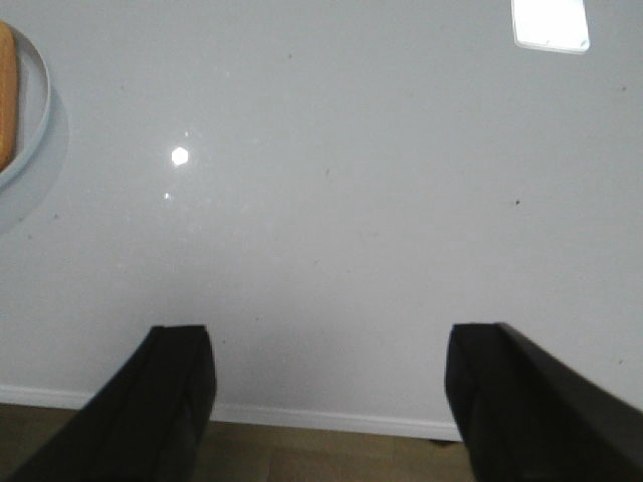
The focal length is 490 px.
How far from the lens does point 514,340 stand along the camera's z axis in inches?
3.89

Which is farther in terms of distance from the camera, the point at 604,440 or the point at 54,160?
the point at 54,160

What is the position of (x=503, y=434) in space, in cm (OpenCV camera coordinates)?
(3.0, 3.3, 8.0)

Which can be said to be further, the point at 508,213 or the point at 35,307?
the point at 508,213

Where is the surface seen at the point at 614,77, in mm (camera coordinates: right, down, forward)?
(268, -137, 451)

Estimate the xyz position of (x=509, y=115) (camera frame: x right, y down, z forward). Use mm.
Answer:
(163, -97, 424)

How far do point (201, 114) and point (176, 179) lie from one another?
6.2cm

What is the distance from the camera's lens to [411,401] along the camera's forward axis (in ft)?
1.057

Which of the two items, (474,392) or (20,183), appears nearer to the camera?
(474,392)

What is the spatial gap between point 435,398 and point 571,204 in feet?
0.628

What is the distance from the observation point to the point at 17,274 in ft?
1.103

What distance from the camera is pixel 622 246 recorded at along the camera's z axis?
381 mm

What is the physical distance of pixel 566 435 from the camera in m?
0.076

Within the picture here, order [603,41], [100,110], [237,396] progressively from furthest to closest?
[603,41], [100,110], [237,396]

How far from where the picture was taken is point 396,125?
16.18 inches

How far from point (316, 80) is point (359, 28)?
0.072 metres

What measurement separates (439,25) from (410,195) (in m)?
0.183

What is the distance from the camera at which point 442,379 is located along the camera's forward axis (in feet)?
1.078

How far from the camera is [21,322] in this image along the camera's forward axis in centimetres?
32.4

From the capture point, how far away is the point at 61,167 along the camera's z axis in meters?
0.372

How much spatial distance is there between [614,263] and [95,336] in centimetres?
37.2

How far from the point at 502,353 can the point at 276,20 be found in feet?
1.360

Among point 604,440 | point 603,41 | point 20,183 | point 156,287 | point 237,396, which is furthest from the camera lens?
point 603,41
